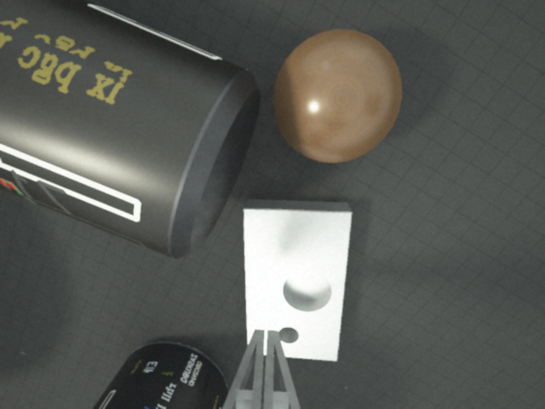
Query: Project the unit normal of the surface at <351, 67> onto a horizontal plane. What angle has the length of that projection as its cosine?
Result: 67 deg.
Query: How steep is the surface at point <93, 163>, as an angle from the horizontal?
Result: 2 deg.
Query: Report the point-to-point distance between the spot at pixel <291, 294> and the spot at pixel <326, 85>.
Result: 10.4 cm.
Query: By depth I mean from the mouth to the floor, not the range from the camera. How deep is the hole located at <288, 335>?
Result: 0.9 cm.
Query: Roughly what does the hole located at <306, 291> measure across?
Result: 2.3 cm.
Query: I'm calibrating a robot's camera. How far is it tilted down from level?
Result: 70 deg.
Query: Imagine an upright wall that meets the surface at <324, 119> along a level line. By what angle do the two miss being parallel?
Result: 68 deg.
